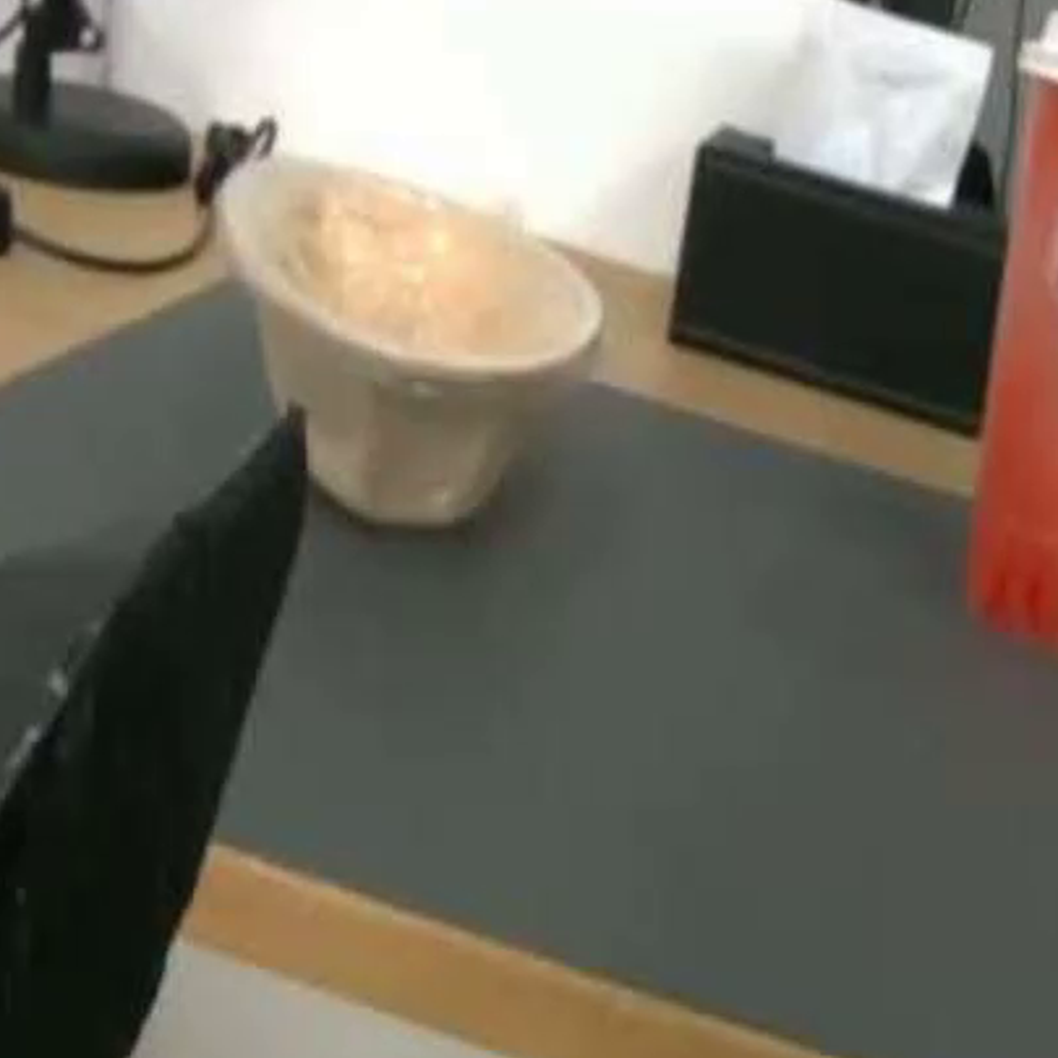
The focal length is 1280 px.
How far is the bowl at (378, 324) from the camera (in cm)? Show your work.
True span ≈ 13.6 cm
Edge pixels: (217, 200), (523, 435)
Span in the image = √((523 - 217)² + (435 - 200)²) = 386 px
Depth = focal length × true span / span in the image = 1280 × 13.6 / 386 = 45.1 cm
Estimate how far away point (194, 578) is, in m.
0.103
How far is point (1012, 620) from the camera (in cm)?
52.9
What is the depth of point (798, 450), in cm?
66.3
